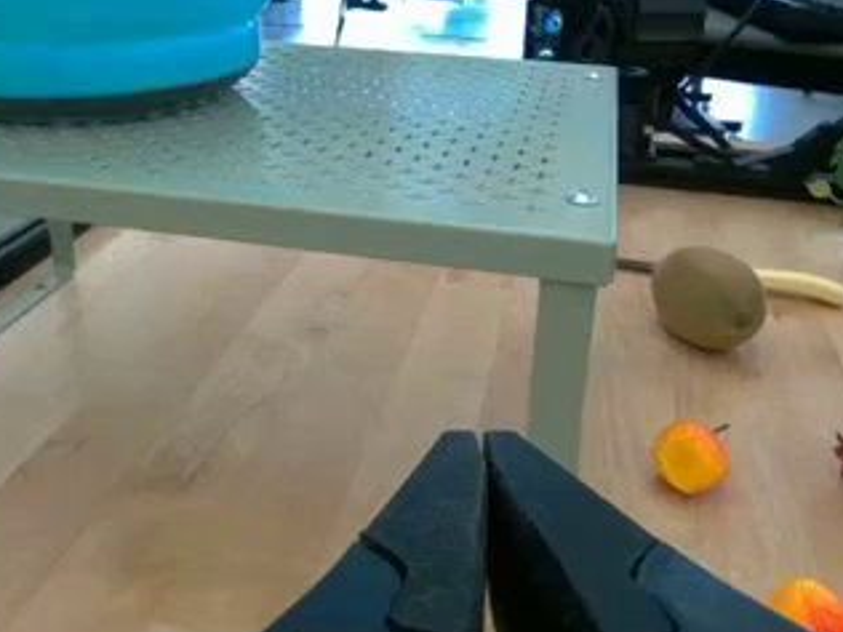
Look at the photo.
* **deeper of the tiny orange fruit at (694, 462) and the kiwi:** the kiwi
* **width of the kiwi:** 6 cm
